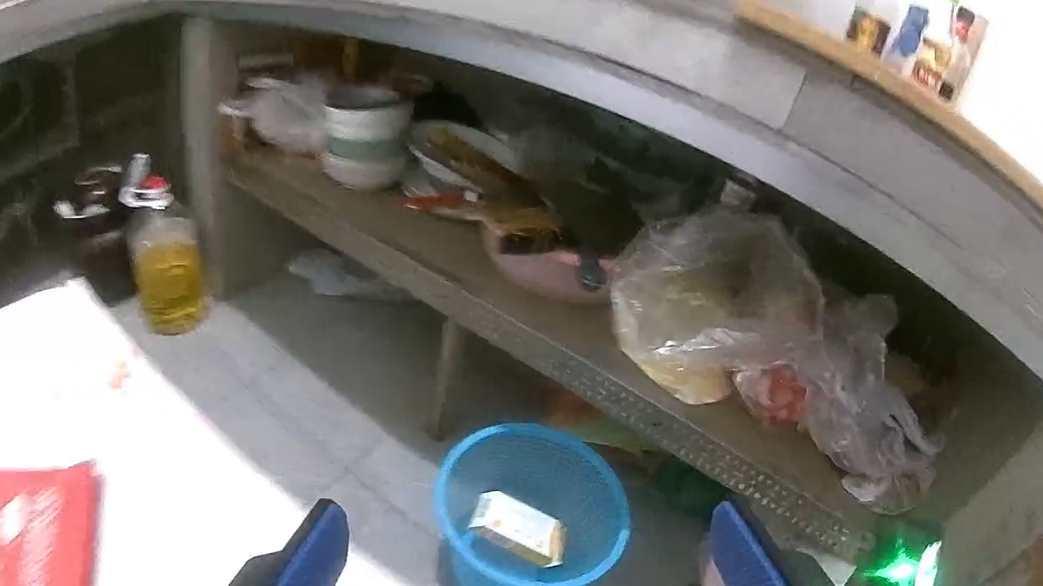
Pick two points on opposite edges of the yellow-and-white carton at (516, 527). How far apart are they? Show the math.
True span ≈ 14.7 cm
Opposite edges: (475, 506), (564, 551)
Span in the image = sqrt((564 - 475)^2 + (551 - 506)^2) = 100 px
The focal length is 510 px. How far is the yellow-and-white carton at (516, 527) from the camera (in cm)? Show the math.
Depth = focal length * true span / span in the image = 510 * 14.7 / 100 = 75.0 cm
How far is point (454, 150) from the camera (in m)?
0.62
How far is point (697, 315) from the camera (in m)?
0.47
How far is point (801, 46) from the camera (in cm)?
26.4
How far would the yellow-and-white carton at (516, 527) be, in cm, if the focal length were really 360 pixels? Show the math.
Depth = focal length * true span / span in the image = 360 * 14.7 / 100 = 52.9 cm
